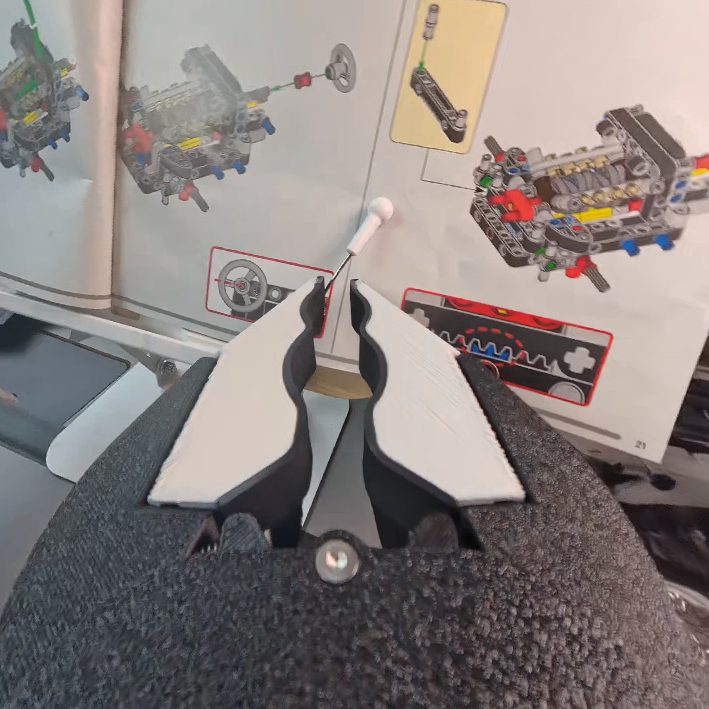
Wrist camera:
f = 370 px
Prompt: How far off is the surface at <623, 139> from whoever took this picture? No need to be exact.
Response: Approximately 0.13 metres

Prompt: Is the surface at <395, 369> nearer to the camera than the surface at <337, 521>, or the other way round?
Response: The surface at <395, 369>

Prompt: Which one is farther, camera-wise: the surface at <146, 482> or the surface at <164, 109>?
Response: The surface at <164, 109>

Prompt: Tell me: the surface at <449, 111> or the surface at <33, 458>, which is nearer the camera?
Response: The surface at <449, 111>

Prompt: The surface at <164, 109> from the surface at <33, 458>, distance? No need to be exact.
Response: Approximately 0.31 metres

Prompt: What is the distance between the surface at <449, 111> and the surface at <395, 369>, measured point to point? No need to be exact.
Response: Approximately 0.11 metres

